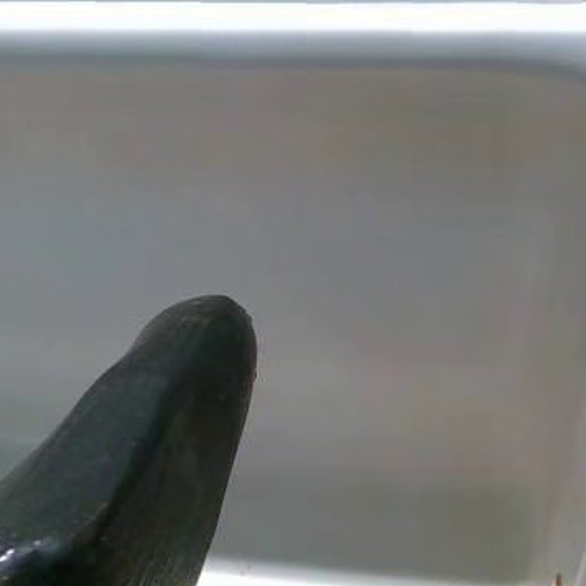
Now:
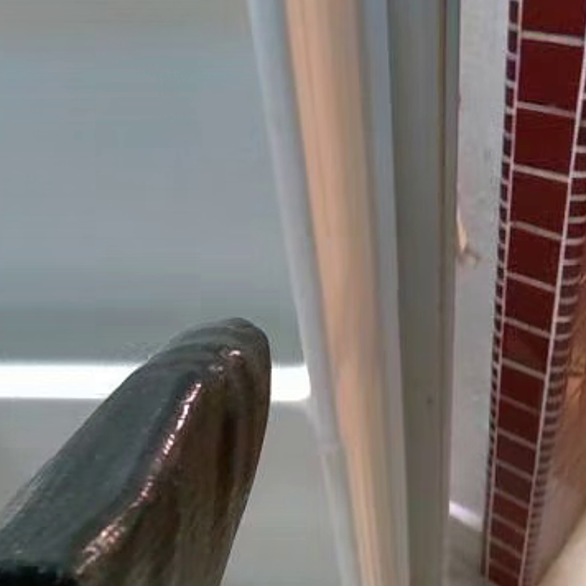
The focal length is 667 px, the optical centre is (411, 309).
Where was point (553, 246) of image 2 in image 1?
out of view
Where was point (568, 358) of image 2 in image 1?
out of view
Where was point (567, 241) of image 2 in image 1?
out of view
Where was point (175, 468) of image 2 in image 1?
on the gripper
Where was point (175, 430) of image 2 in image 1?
on the gripper
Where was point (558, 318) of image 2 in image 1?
out of view
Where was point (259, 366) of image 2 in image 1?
on the gripper
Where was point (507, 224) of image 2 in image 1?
out of view
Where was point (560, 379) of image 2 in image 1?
out of view
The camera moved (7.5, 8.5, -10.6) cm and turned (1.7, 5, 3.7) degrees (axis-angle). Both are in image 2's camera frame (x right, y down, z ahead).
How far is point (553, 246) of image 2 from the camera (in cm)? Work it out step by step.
Match in image 1: out of view, so can't triangulate
Depth by eye ~ 56.0 cm
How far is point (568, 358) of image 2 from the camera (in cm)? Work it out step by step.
Match in image 1: out of view, so can't triangulate
Depth by eye ~ 62.6 cm
